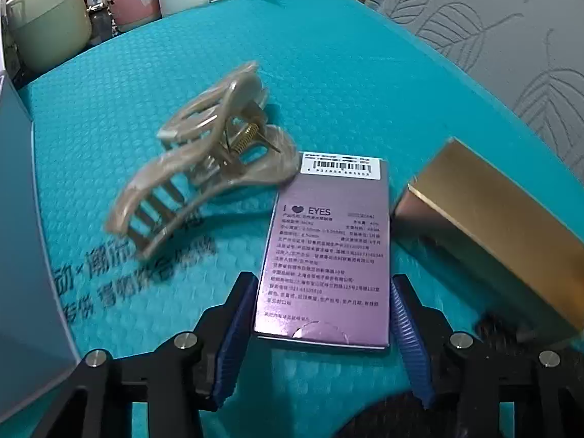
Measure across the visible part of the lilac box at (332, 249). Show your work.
Real span: about 4.8 cm
Edges: (267, 243), (388, 255)
Apparent span = sqrt((388 - 267)^2 + (255 - 243)^2) = 122 px
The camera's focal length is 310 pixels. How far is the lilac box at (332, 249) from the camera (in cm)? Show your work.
Distance = focal length * real span / apparent span = 310 * 4.8 / 122 = 12.2 cm
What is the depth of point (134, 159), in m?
0.16
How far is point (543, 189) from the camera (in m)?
0.17
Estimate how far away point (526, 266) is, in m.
0.10
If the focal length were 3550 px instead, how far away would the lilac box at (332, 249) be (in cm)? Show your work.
Distance = focal length * real span / apparent span = 3550 * 4.8 / 122 = 139.7 cm
